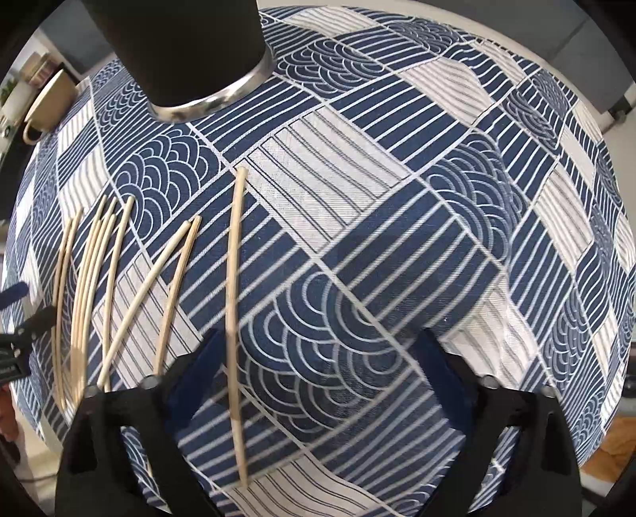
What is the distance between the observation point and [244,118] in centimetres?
13.6

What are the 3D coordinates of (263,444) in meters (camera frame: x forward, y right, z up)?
(0.107, -0.030, -0.099)

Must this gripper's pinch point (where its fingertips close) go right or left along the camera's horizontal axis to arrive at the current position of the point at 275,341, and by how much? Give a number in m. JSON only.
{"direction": "left", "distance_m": 0.021}

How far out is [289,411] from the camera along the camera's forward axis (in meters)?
0.110

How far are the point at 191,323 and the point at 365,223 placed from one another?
0.351ft

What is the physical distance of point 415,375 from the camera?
11.1 centimetres

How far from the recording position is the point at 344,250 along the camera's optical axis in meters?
0.122

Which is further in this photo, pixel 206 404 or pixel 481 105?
pixel 481 105

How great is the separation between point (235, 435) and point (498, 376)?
15.9 cm

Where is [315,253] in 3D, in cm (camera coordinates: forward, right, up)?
(12.2, -0.1, 0.6)

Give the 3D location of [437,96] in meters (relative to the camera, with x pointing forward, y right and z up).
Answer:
(0.139, 0.094, 0.130)

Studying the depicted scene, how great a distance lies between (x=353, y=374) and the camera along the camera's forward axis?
0.113m

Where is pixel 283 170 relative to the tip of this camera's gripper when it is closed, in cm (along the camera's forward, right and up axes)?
(0.0, -2.0, 8.9)

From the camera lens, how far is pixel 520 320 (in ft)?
0.372

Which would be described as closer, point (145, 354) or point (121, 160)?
point (145, 354)

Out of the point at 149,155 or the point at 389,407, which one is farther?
the point at 149,155

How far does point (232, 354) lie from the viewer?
114 mm

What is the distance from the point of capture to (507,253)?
4.72 inches

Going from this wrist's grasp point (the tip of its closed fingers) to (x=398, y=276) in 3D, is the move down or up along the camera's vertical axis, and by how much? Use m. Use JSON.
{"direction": "up", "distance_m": 0.030}

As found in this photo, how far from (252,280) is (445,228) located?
108 millimetres

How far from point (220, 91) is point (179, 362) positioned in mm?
168

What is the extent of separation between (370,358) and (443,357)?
0.131ft

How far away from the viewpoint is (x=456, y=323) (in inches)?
4.51

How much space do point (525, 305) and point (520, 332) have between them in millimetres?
18

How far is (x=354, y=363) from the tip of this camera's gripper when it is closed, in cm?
2.7
